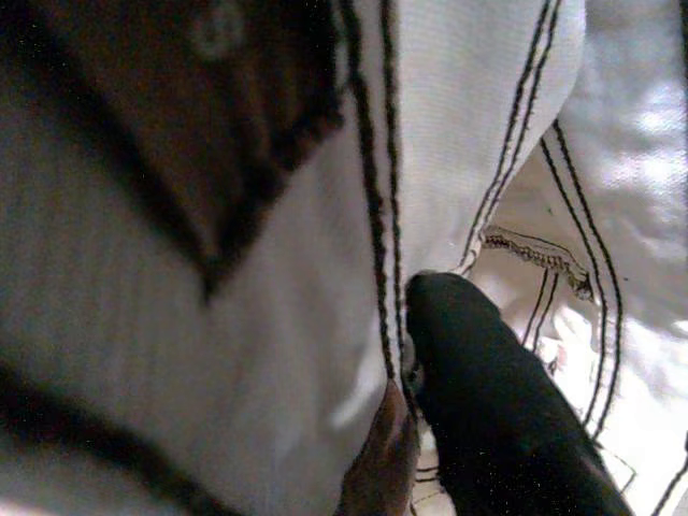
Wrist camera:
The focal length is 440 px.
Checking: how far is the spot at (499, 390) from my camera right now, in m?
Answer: 0.067 metres, roughly.
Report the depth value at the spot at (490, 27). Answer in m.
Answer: About 0.070 metres.
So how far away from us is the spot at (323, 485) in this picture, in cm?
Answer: Looks like 7.4 centimetres.
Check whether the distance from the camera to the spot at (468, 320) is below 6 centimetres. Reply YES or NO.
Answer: NO
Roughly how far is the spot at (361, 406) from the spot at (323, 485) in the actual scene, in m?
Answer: It comes to 0.014 metres.
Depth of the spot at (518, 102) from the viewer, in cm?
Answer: Approximately 8.5 centimetres.
